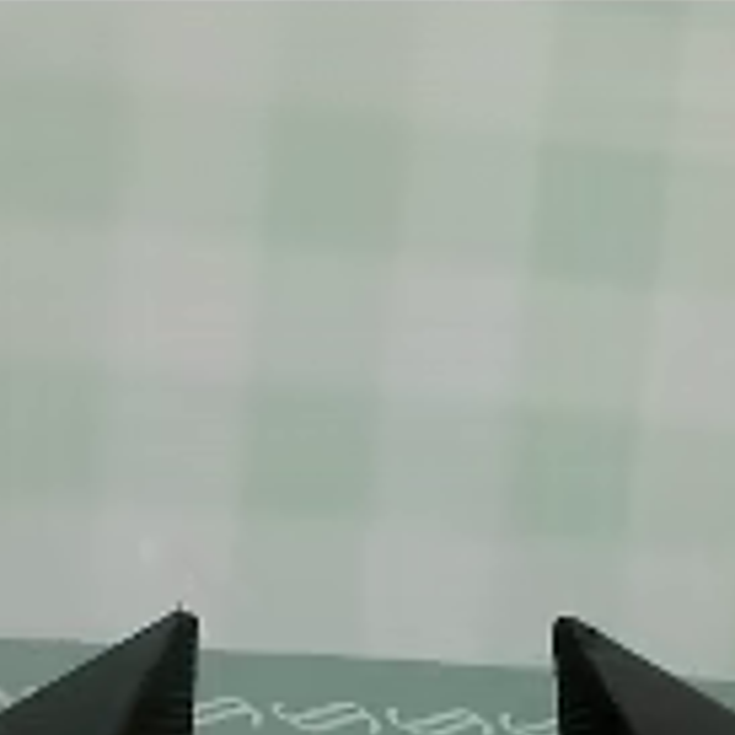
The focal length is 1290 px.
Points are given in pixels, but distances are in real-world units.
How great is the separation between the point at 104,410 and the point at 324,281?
0.237 feet

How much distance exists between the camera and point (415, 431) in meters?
0.378

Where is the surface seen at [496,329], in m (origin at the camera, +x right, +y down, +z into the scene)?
(0.038, -0.011, 0.380)

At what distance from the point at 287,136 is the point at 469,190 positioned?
54mm

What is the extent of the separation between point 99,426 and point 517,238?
0.132m

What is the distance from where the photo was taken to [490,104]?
1.239ft

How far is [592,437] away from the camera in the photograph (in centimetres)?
38.5

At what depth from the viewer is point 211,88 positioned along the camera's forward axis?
368 mm

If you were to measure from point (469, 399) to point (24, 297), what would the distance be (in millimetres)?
129

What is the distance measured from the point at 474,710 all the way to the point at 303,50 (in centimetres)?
19.9

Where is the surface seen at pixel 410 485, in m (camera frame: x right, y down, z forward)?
(0.013, 0.035, 0.378)

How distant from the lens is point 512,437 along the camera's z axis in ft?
1.253

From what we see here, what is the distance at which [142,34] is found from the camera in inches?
14.35

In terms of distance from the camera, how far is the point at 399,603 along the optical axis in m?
0.379

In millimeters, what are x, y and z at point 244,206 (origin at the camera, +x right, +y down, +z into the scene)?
(-35, -45, 369)

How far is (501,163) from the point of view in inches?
14.91

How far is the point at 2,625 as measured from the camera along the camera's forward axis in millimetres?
363

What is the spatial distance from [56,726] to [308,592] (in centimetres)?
28.9
